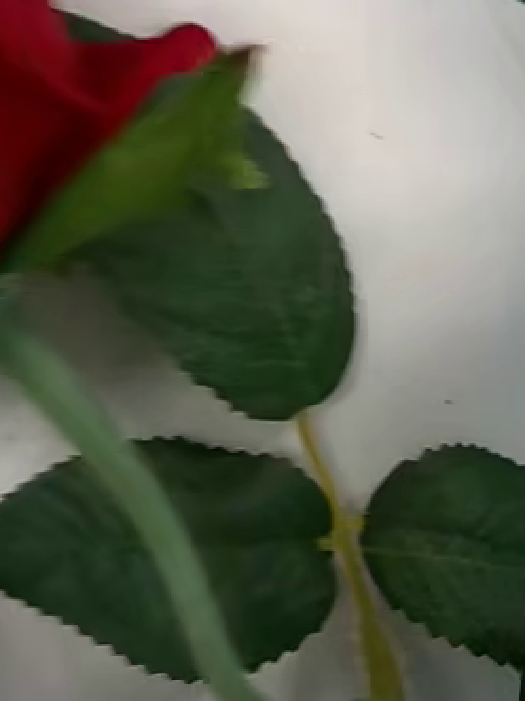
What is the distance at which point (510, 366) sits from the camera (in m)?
0.134

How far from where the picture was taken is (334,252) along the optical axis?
0.120 meters

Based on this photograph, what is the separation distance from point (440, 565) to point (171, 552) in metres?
0.042

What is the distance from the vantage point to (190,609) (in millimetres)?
113

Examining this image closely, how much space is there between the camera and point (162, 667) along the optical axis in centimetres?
11.5

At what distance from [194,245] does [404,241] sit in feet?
0.133

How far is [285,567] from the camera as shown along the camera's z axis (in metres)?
0.120

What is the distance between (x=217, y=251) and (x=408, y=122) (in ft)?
0.148

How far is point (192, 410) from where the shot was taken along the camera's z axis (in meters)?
0.123

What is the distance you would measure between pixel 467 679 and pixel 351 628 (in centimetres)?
2.3

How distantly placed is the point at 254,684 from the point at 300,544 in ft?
0.081

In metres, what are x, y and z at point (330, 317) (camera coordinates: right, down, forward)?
(0.011, -0.005, 0.118)

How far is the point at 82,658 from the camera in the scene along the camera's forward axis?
0.399 feet

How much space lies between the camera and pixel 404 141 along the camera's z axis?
128mm

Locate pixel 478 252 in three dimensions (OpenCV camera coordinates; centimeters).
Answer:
(3.8, -1.8, 13.2)

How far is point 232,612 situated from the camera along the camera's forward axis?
0.117 metres

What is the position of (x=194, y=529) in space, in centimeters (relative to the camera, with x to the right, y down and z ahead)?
(-1.0, 2.6, 11.4)

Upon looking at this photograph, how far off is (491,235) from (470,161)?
0.014m
